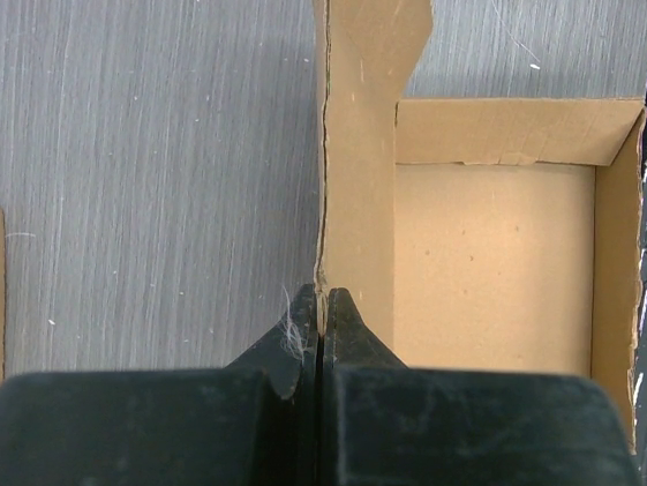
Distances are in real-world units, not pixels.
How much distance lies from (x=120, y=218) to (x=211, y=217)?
0.268 feet

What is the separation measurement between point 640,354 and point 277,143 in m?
0.366

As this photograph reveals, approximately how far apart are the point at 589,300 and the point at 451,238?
127 millimetres

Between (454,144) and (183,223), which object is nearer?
(454,144)

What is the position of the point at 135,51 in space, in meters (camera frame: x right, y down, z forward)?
(-0.163, -0.166, 0.389)

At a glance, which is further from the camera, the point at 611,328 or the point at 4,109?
the point at 4,109

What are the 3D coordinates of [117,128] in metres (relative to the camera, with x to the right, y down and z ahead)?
(-0.181, -0.100, 0.393)

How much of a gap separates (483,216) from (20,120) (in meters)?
0.414

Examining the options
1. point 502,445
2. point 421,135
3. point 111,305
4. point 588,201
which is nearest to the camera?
point 502,445

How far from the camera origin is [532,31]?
378 millimetres

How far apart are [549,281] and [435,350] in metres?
0.113

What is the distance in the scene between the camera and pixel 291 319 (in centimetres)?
11.1

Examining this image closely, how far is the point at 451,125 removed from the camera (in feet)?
1.114

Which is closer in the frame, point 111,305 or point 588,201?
point 588,201

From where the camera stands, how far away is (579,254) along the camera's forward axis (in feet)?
1.242

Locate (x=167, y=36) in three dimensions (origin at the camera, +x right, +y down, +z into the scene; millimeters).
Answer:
(-135, -179, 387)

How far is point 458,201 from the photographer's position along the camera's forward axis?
384 mm

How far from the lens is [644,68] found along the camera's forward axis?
377mm

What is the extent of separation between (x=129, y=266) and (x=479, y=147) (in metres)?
0.314

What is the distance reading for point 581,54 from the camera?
378mm

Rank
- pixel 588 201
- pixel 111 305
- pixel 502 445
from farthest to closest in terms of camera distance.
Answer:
pixel 111 305
pixel 588 201
pixel 502 445

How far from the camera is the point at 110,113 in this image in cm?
39.3

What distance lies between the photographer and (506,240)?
1.256ft
